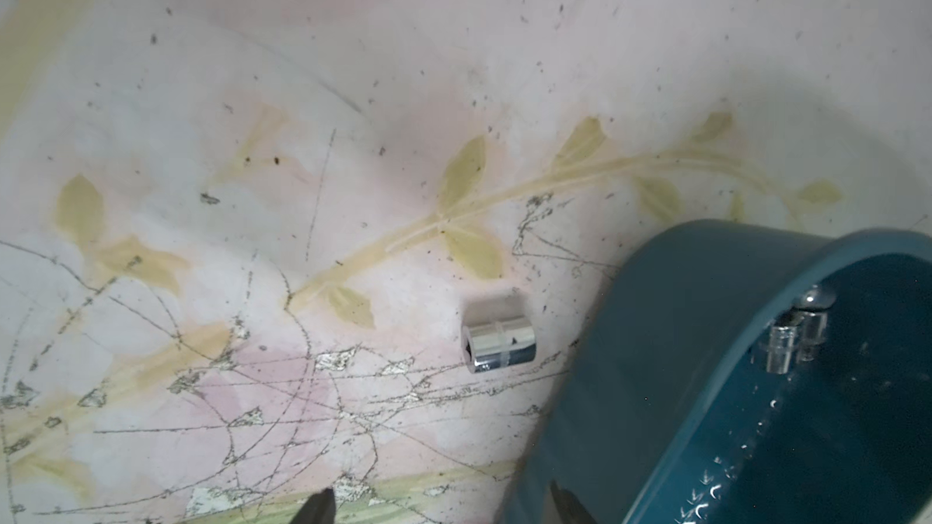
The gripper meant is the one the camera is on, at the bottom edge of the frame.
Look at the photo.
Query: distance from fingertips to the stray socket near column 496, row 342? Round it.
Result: 8 centimeters
